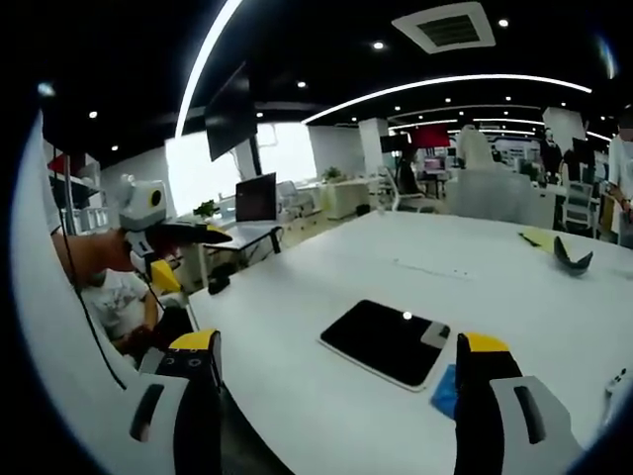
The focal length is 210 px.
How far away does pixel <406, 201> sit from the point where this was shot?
Approx. 2.24 m

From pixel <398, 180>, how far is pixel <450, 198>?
Approx. 0.82 m

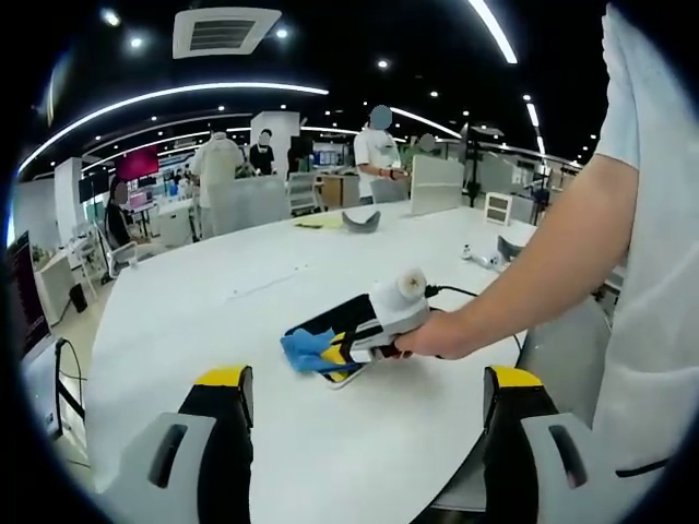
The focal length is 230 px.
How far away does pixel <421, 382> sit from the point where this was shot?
Approx. 0.33 m

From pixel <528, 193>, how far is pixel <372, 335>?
Approx. 6.08 m

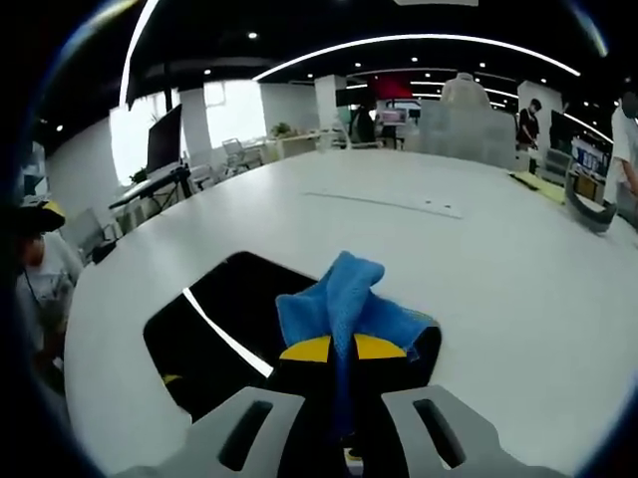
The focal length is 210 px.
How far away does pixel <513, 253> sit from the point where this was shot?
Approx. 0.18 m

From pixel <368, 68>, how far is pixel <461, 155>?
Approx. 5.69 m

